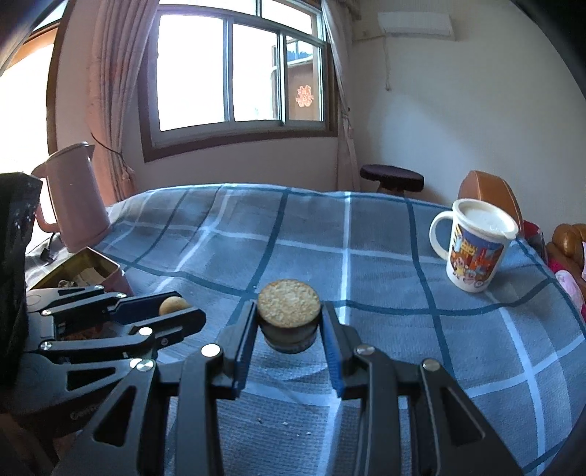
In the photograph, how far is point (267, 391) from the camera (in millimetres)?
143

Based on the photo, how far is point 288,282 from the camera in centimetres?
12.5

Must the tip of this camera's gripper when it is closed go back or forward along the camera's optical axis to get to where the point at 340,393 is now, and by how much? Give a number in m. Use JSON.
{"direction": "back", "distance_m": 0.064}

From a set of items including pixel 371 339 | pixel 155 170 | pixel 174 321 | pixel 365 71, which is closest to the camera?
pixel 174 321

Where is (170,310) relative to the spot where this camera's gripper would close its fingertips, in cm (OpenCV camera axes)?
(-8.2, 0.5, 0.8)

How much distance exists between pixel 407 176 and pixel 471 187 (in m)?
0.77

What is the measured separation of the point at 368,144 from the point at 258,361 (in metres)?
2.61

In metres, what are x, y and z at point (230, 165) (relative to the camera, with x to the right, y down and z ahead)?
(-0.375, -0.573, 1.397)

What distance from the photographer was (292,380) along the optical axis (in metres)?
0.15

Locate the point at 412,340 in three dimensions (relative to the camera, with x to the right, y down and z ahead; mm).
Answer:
(118, 84, 173)

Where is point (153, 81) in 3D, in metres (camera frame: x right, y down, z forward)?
(-0.726, -0.923, 0.796)

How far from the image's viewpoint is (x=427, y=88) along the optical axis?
144.4cm

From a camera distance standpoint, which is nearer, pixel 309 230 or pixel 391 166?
pixel 309 230

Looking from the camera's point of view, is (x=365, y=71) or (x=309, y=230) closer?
(x=309, y=230)

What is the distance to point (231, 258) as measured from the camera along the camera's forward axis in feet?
0.96

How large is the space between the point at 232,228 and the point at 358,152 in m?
2.47

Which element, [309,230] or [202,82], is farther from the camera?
[202,82]

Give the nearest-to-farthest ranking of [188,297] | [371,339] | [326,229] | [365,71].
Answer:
[371,339] → [188,297] → [326,229] → [365,71]

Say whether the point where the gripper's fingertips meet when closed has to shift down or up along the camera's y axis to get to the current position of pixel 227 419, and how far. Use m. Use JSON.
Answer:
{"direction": "down", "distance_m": 0.082}

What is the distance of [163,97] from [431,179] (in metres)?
2.42

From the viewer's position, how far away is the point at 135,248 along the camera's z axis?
13.11 inches

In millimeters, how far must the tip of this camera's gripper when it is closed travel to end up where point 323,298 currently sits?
106

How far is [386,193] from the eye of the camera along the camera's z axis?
1.85m

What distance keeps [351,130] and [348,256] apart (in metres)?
2.29

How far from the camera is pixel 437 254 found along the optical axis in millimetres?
281

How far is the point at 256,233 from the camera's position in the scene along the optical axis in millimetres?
337

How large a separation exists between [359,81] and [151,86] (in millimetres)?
2158
